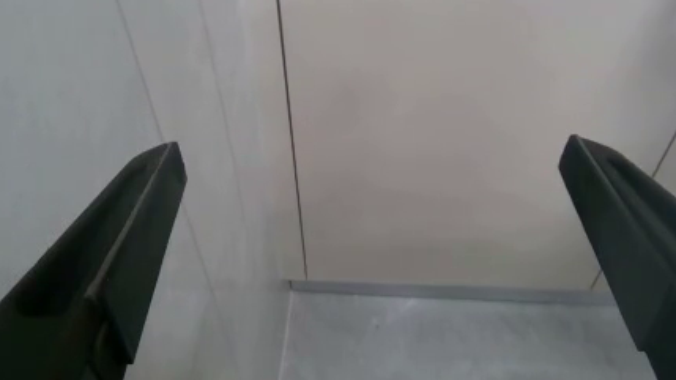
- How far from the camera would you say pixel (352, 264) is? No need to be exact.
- It's 78 cm away.
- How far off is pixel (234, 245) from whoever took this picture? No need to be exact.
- Estimated at 52 cm.
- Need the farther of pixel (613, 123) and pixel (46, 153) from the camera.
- Pixel (613, 123), I'd say.
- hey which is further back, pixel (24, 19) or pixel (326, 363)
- Pixel (326, 363) is further away.
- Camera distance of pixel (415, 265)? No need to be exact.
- Estimated at 78 cm.
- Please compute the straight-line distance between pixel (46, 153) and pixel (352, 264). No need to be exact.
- My estimate is 57 cm.
